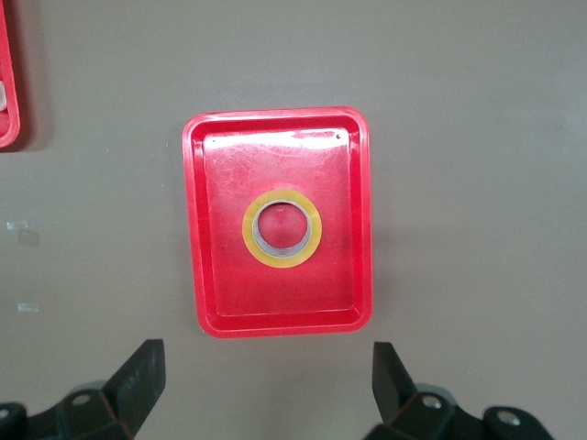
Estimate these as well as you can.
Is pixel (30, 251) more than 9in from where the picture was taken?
yes
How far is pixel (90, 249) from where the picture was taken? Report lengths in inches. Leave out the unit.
21.7
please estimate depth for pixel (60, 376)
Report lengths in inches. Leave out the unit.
22.6
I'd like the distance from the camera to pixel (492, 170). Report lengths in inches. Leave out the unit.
21.5
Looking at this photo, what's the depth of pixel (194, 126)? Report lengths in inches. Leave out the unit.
19.8
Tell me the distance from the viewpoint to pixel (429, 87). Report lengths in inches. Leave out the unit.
20.8
